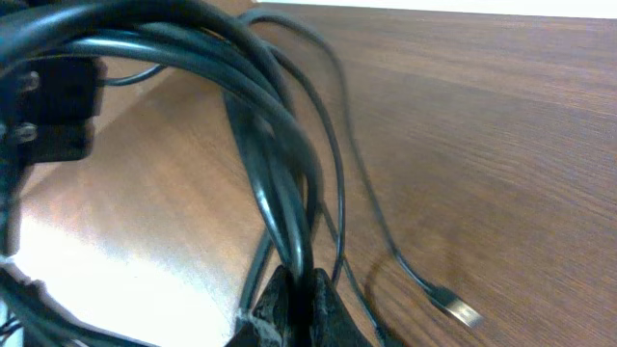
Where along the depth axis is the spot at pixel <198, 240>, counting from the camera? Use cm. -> 41.0cm
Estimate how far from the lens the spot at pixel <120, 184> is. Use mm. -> 586mm
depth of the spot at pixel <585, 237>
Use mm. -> 238mm
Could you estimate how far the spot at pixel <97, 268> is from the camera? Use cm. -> 46.2cm
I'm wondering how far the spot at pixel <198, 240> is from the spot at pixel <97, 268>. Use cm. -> 18.5cm
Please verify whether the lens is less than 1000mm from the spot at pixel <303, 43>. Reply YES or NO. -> YES
